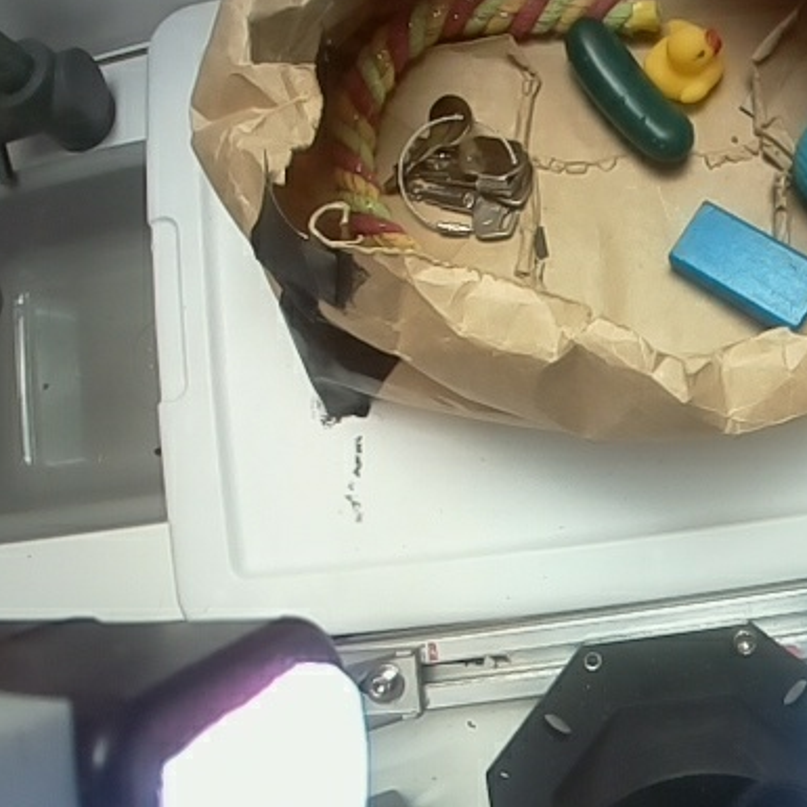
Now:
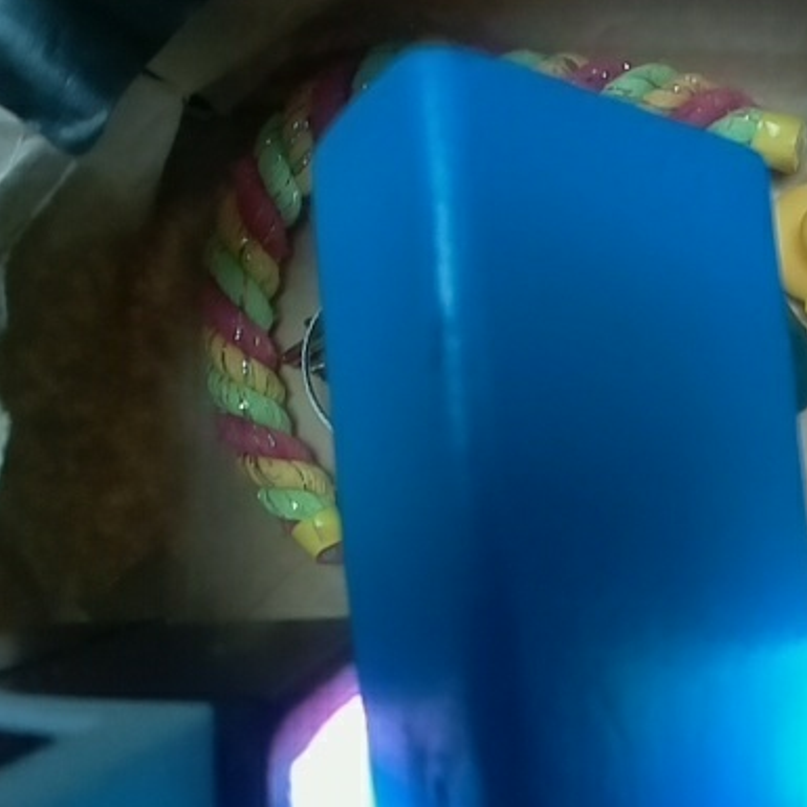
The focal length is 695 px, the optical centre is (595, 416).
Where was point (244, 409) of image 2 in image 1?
[369, 208]
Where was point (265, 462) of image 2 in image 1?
[385, 234]
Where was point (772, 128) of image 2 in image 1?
[639, 5]
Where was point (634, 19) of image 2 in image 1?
out of view
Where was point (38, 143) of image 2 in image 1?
out of view
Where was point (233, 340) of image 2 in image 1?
[357, 172]
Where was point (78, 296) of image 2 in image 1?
hidden
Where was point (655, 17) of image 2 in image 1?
out of view
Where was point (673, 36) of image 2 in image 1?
out of view
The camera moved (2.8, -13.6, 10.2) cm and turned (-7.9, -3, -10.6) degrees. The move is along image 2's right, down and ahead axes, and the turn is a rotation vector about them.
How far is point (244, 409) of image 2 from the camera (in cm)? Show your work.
Match in image 1: (369, 208)
Lens distortion: small
With the camera's turn undone = (369, 208) rotated by (7.9, 3, 10.6) degrees = (450, 66)
Shift in y = 66 - 409 = -343 px
Pixels from centre = 66 - 416 = -350 px
Depth = (focal length * move down - pixels from centre * move ahead) / shift = (695 * (-13.6) - (-350) * 10.2) / (-343) = (-9452 - (-3570)) / (-343) = -5882 / (-343) = 17.1 cm
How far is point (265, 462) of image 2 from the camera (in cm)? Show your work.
Match in image 1: (385, 234)
Lens distortion: small
With the camera's turn undone = (385, 234) rotated by (7.9, 3, 10.6) degrees = (462, 96)
Shift in y = 96 - 462 = -366 px
Pixels from centre = 96 - 416 = -320 px
Depth = (focal length * move down - pixels from centre * move ahead) / shift = (695 * (-13.6) - (-320) * 10.2) / (-366) = (-9452 - (-3264)) / (-366) = -6188 / (-366) = 16.9 cm
